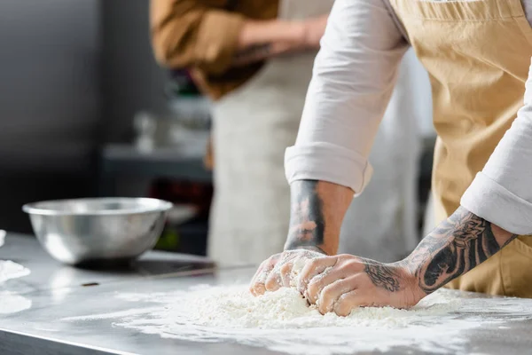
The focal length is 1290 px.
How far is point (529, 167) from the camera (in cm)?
186.9
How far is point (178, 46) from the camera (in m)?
3.309
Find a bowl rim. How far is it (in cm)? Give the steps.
Pixel: (125, 211)
Edges: (22, 209), (173, 204)
Apparent size = sqrt((173 - 22)**2 + (209 - 204)**2) = 151 px
True size ~ 28.6 cm
Depth = focal length * true size / apparent size = 1290 * 28.6 / 151 = 244.3 cm
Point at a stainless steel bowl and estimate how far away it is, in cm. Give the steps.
Pixel: (98, 228)
Edges: (35, 230), (162, 224)
Apparent size = sqrt((162 - 35)**2 + (230 - 224)**2) = 127 px
True size ~ 23.0 cm
Depth = focal length * true size / apparent size = 1290 * 23.0 / 127 = 233.6 cm
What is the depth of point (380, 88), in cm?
222.0
